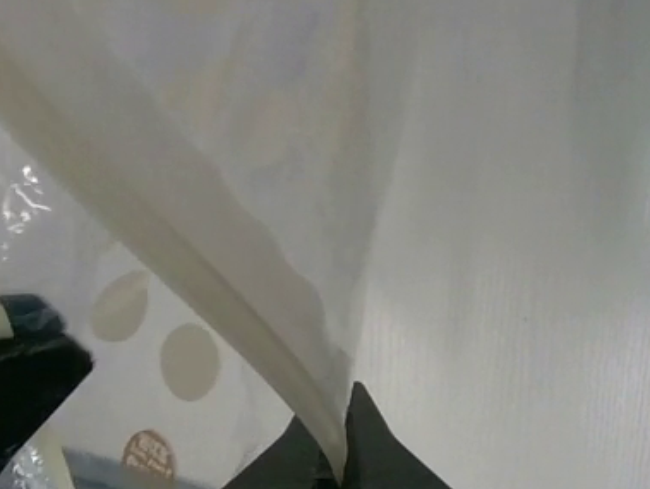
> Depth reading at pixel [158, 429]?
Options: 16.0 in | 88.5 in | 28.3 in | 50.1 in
16.0 in
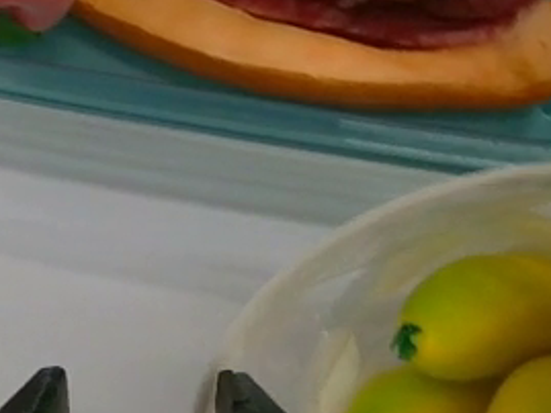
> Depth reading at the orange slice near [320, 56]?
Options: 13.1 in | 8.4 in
13.1 in
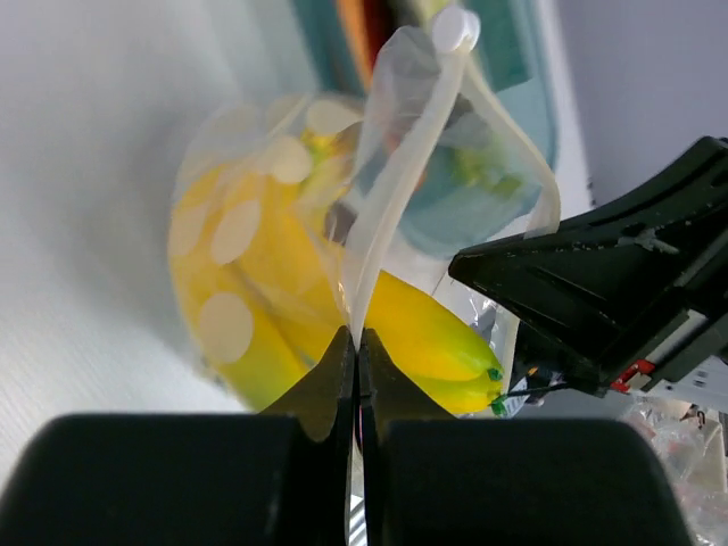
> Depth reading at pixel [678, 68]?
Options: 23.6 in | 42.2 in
23.6 in
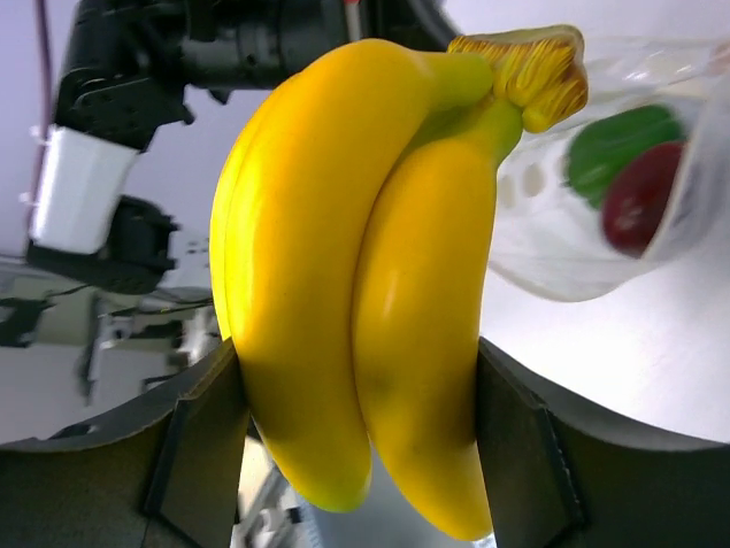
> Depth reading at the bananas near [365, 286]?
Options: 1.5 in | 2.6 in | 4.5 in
4.5 in
